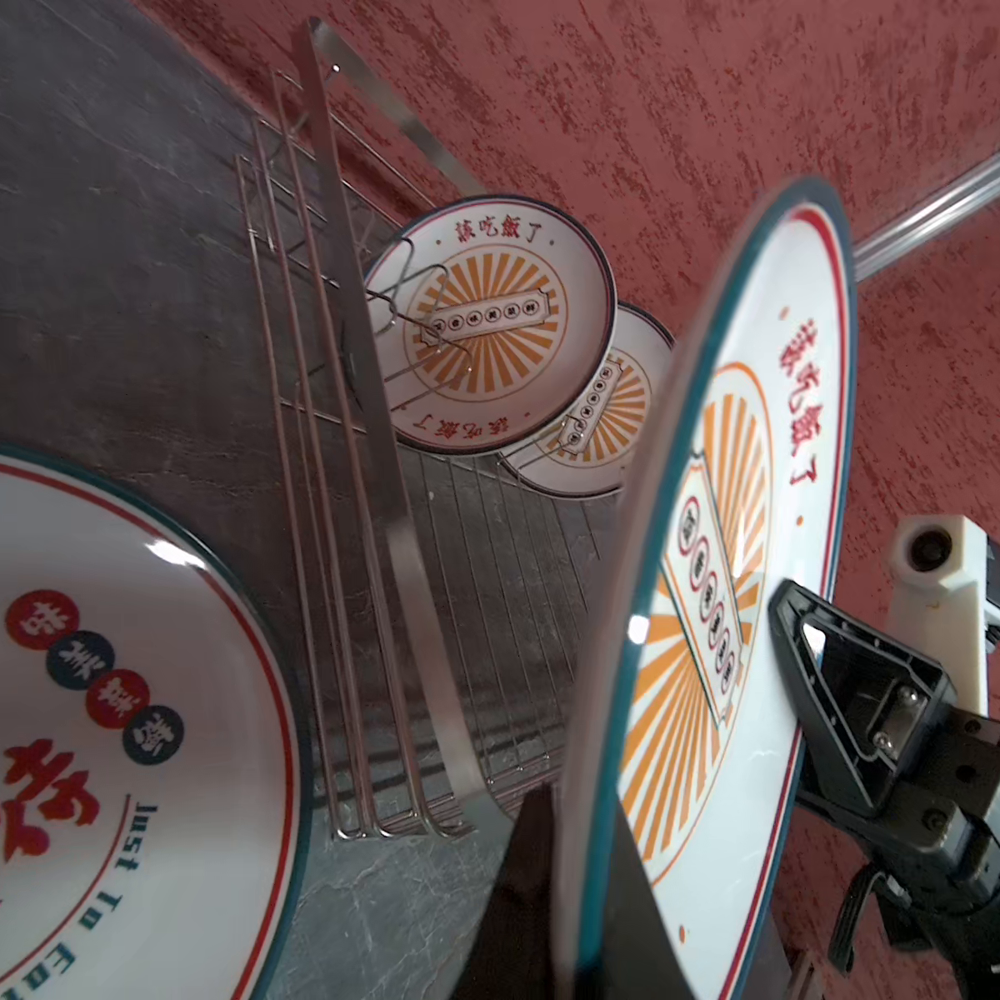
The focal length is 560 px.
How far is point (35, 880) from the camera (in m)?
0.158
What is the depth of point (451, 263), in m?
0.387
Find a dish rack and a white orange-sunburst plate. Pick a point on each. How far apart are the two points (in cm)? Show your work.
Dish rack: pixel (452, 720), depth ≈ 18.1 cm
White orange-sunburst plate: pixel (574, 473), depth ≈ 47.6 cm
Gap across the image ≈ 9.5 cm
Depth gap = 47.6 − 18.1 = 29.5 cm
Straight-line distance = √(gap across the image² + depth gap²) = √(9.5² + 29.5²) = 31.0 cm
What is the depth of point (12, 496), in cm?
17.8
